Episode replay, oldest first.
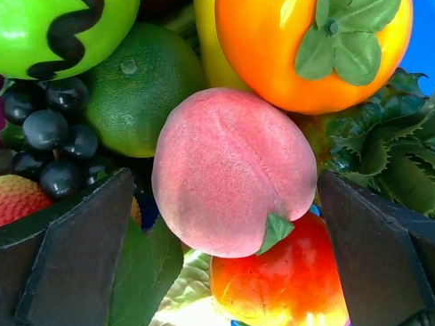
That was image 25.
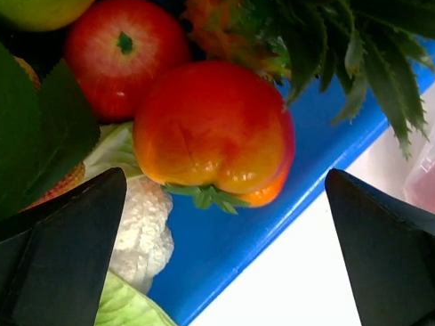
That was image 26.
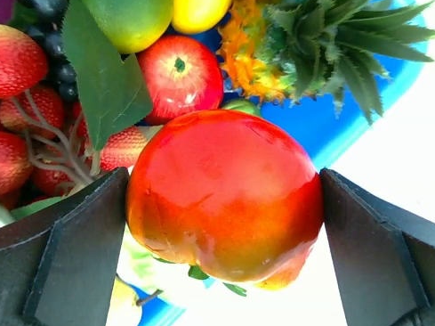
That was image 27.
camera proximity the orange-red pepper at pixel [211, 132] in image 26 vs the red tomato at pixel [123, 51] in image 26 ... orange-red pepper
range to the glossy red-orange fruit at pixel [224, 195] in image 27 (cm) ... 10.7
